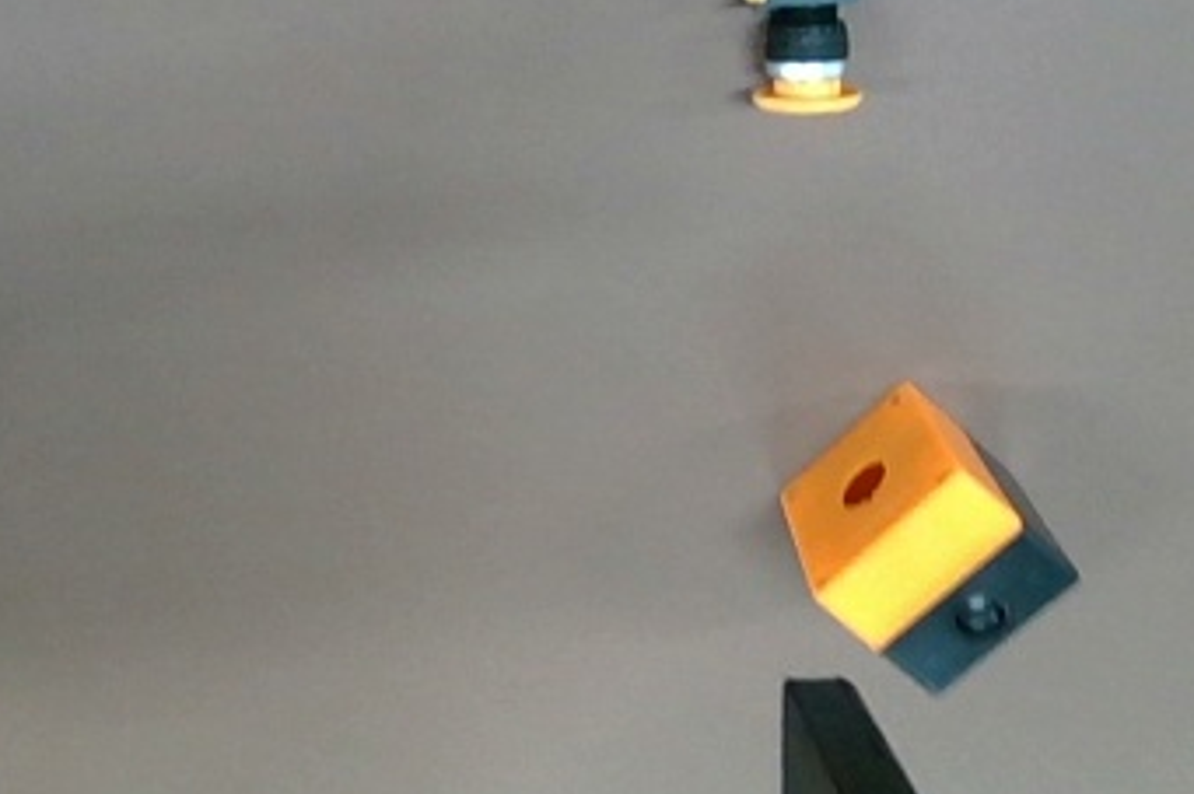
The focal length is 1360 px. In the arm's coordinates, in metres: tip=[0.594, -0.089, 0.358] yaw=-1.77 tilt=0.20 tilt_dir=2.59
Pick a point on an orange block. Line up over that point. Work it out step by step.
Orange block: at (898, 508)
Going straight down, the gripper lands at: (500, 91)
Error right in the image ≈ 0.144 m
Error up in the image ≈ -0.137 m
Image right, in the arm's axes = (cos(yaw), sin(yaw)) = (cos(-1.77), sin(-1.77)) = (-0.198, -0.980)
Image up, in the arm's axes = (-sin(yaw), cos(yaw)) = (0.980, -0.198)
Move = error right * image right + error up * image up = 0.144 * (-0.198, -0.980) + (-0.137) * (0.980, -0.198) = (-0.163, -0.114) m
Goal = tip + move = (0.594, -0.089) + (-0.163, -0.114) = (0.431, -0.203) m
Distance to move = sqrt((-0.163)^2 + (-0.114)^2) = 0.199 m
Lined up already (within 0.02 m)? 0.199 >= 0.02, so no
